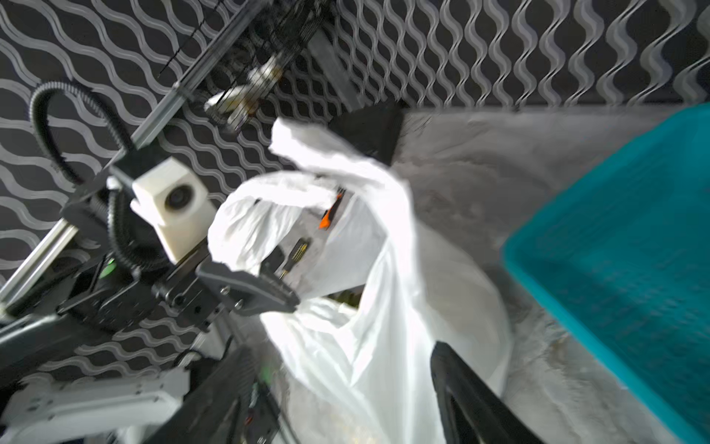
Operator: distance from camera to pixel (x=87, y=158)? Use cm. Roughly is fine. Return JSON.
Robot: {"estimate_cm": 47}
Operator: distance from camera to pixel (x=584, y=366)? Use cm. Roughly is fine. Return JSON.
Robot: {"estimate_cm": 29}
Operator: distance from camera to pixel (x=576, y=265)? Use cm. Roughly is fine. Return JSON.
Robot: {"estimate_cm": 34}
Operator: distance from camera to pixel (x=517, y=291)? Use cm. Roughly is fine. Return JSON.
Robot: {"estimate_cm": 36}
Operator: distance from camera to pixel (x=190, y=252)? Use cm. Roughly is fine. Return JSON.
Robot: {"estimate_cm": 20}
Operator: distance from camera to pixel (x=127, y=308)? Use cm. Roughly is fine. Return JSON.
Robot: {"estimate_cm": 24}
